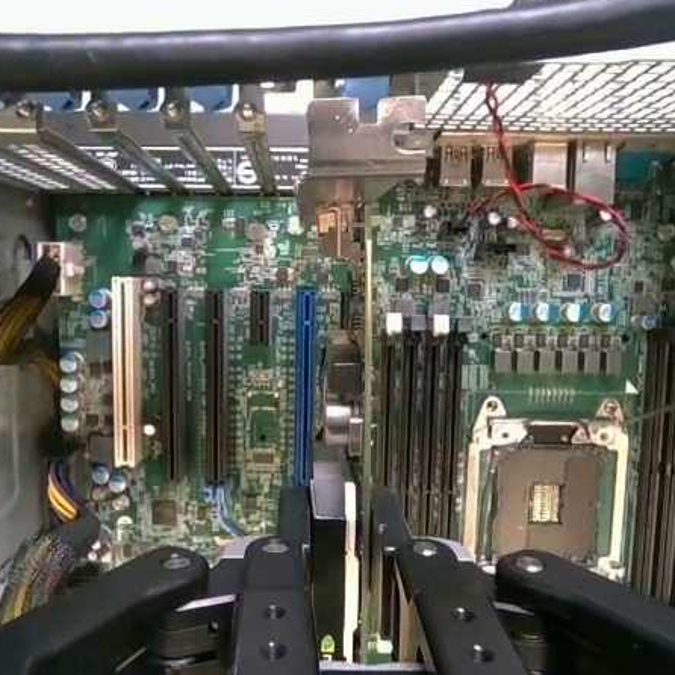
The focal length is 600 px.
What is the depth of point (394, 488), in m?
0.28
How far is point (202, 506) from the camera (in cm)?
28.3
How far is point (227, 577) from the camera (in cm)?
10.7
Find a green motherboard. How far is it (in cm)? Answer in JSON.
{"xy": [248, 282], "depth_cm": 27.5}
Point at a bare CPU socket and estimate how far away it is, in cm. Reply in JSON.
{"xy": [545, 485], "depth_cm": 28.0}
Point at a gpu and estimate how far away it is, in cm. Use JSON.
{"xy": [332, 528], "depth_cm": 12.9}
